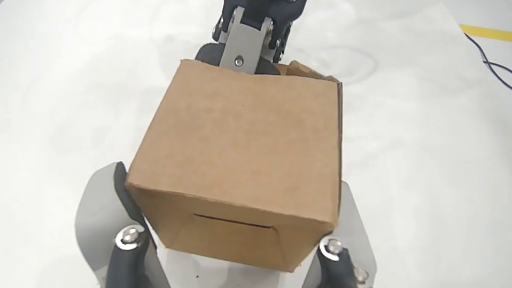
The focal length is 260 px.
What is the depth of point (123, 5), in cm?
30.0
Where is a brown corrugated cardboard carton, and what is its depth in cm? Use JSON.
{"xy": [233, 174], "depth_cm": 9.0}
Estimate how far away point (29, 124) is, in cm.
21.1
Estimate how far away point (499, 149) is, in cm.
20.9
